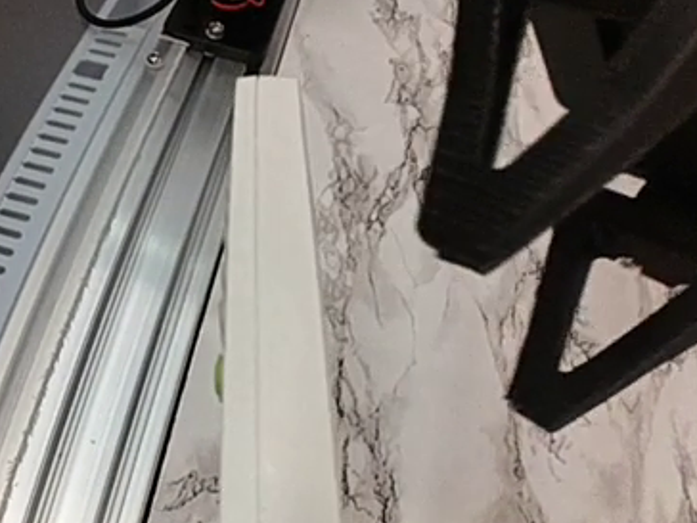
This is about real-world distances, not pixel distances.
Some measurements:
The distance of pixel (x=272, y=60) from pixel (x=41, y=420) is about 276 mm.
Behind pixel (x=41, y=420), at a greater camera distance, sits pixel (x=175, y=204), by 79 mm.
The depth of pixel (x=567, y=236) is 180 mm.
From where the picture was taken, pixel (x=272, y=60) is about 428 mm away.
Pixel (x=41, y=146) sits 337 mm from the camera.
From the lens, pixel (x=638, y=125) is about 94 mm away.
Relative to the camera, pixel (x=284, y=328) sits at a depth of 95 mm.
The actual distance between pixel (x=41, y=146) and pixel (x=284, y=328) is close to 300 mm.
